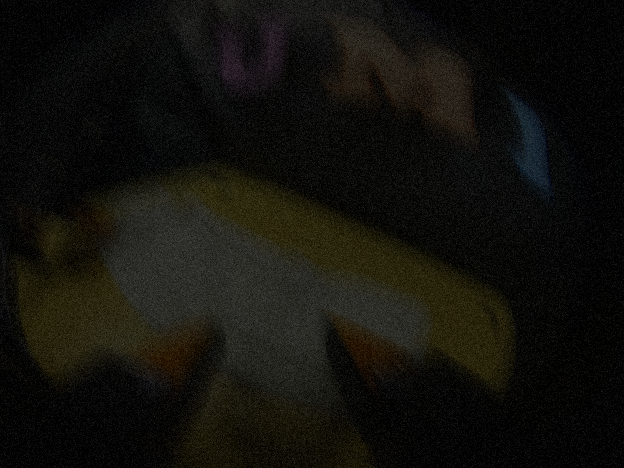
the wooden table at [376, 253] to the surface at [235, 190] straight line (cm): 43
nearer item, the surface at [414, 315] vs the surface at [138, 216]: surface at [414, 315]
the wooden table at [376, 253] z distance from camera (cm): 45
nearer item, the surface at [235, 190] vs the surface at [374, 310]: surface at [374, 310]
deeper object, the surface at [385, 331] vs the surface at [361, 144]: surface at [361, 144]
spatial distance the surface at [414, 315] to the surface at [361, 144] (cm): 41
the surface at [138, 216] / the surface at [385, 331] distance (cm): 49
